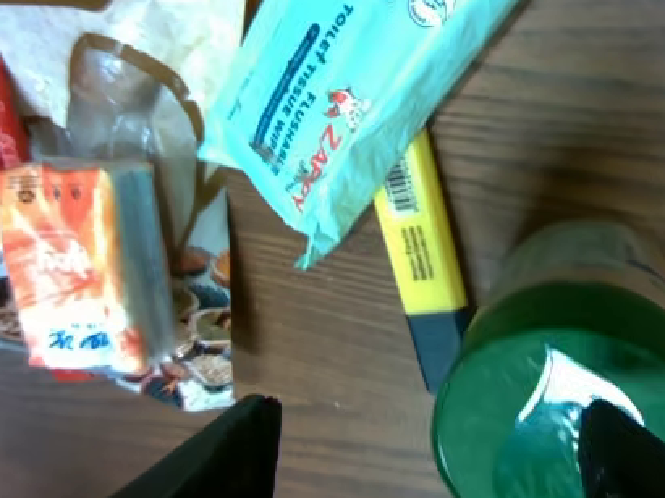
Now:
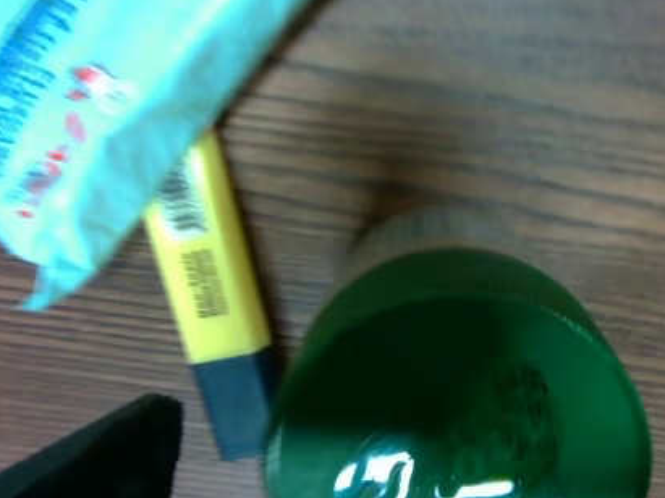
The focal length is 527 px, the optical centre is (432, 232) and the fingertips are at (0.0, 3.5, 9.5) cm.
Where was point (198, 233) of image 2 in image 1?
[412, 213]
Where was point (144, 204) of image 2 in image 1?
[375, 190]
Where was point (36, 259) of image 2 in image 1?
[303, 230]
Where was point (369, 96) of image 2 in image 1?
[556, 93]
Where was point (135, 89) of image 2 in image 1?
[371, 107]
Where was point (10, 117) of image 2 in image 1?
[287, 129]
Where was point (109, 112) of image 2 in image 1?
[353, 125]
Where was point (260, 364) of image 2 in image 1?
[457, 321]
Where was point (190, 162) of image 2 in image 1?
[408, 155]
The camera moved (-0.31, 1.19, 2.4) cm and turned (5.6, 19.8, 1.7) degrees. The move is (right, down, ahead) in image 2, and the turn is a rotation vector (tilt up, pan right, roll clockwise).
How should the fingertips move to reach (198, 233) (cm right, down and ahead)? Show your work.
Match in image 1: (412, 213)
Lens distortion: small
Without the rotation = (412, 213) rotated by (-5.6, -19.8, -1.7) degrees = (219, 269)
Disparity in y = 269 − 233 = 36 px
Pixels from centre = 269 − 232 = 37 px
Depth = (focal length × move down − pixels from centre × move ahead) / disparity = (527 × 1.19 − 37 × 2.4) / 36 = (627.13 − 88.8) / 36 = 538.33 / 36 = 15.0 cm
Right of the camera = (x − centre x) × depth / focal length = (198 − 432) × 15.0 / 527 = -6.7 cm
Down from the camera = (y − centre y) × depth / focal length = (233 − 232) × 15.0 / 527 = 0.0 cm
Offset = (right, down, depth) − fingertips = (-6.7, 0.0, 15.0) − (0.0, 3.5, 9.5) = (-6.7, -3.5, 5.5) cm
Would closing now pinch that exact spot? no
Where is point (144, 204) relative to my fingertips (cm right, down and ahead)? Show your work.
Match in image 1: (375, 190)
Lens distortion: small
Without the rotation = (375, 190) rotated by (-5.6, -19.8, -1.7) degrees = (175, 245)
Disparity in y = 245 − 204 = 41 px
Pixels from centre = 245 − 232 = 13 px
Depth = (focal length × move down − pixels from centre × move ahead) / disparity = (527 × 1.19 − 13 × 2.4) / 41 = (627.13 − 31.2) / 41 = 595.93 / 41 = 14.5 cm
Right of the camera = (x − centre x) × depth / focal length = (144 − 432) × 14.5 / 527 = -7.9 cm
Down from the camera = (y − centre y) × depth / focal length = (204 − 232) × 14.5 / 527 = -0.8 cm
Offset = (right, down, depth) − fingertips = (-7.9, -0.8, 14.5) − (0.0, 3.5, 9.5) = (-7.9, -4.3, 5.0) cm
Would closing now pinch that exact spot? no
